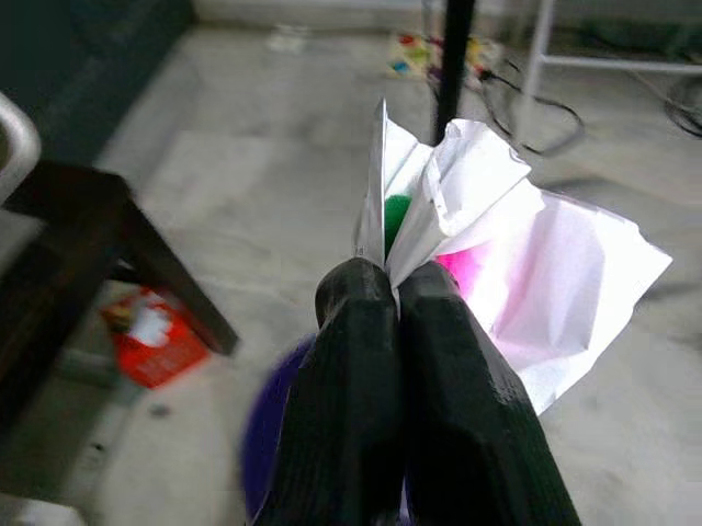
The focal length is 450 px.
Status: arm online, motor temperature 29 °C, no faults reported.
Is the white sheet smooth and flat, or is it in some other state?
Crumpled and folded
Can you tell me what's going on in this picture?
A dark two-fingered gripper holds a creased white sheet with pink and green patches above a pale floor, with a dark piece of furniture, a red packet and some cables around it.
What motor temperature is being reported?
29 °C
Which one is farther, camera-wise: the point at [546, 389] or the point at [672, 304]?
The point at [672, 304].
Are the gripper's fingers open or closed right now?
The gripper is closed, pinching what it holds.
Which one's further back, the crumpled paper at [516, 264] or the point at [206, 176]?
The point at [206, 176].
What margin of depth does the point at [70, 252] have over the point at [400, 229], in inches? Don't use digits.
Twelve inches.
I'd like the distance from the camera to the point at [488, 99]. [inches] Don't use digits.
Forty inches.
